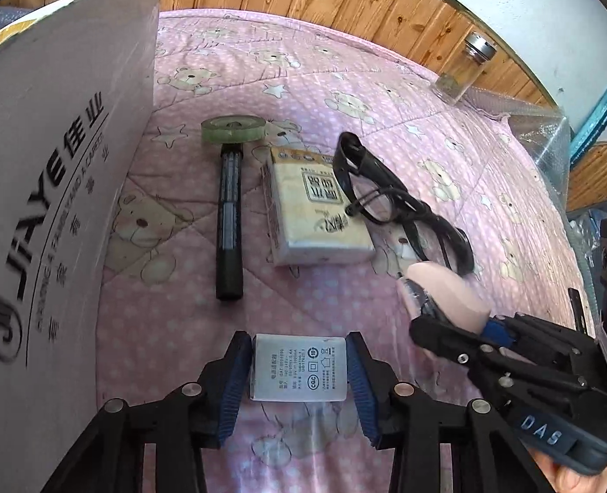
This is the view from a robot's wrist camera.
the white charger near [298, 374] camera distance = 10.8cm
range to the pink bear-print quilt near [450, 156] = 30.1cm
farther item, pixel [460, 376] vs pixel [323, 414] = pixel [460, 376]
